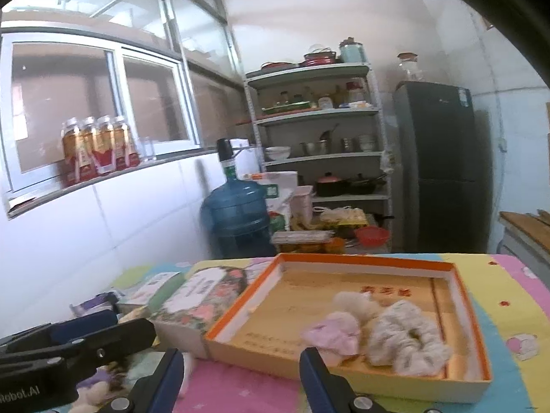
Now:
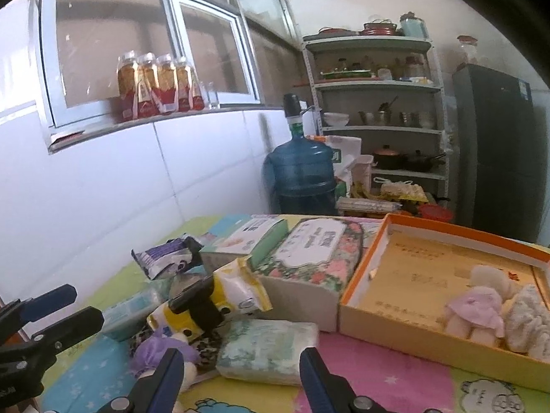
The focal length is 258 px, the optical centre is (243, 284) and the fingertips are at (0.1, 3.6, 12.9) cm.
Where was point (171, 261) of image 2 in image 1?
[98, 311]
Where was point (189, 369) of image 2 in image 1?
[102, 386]
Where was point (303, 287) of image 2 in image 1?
[176, 327]
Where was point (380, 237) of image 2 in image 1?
[266, 277]
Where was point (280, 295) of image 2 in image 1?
[164, 333]
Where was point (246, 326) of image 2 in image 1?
[143, 356]
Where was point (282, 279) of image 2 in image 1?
[163, 322]
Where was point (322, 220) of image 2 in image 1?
[209, 270]
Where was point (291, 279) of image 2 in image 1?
[168, 322]
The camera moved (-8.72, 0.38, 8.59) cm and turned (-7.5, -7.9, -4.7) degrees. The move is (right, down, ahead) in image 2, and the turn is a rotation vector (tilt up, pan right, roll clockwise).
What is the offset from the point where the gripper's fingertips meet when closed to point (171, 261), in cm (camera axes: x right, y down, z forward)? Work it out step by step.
Same point in image 1: (98, 311)
Lens distortion: too large to triangulate
Estimated depth ≈ 26.2 cm
Right of the camera ≈ -7.5 cm
Down from the camera ≈ -2.4 cm
From the fingertips = (right, down, depth) − fingertips = (-7.5, -2.4, 26.2) − (0.1, 3.6, 12.9) = (-7.6, -6.0, 13.3) cm
Between the fingers? no
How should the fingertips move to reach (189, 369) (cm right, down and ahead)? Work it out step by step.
Same point in image 1: (102, 386)
Lens distortion: too large to triangulate
Estimated depth ≈ 18.2 cm
Right of the camera ≈ -4.0 cm
Down from the camera ≈ 6.4 cm
From the fingertips = (right, down, depth) − fingertips = (-4.0, 6.4, 18.2) − (0.1, 3.6, 12.9) = (-4.1, 2.8, 5.3) cm
Between the fingers? no
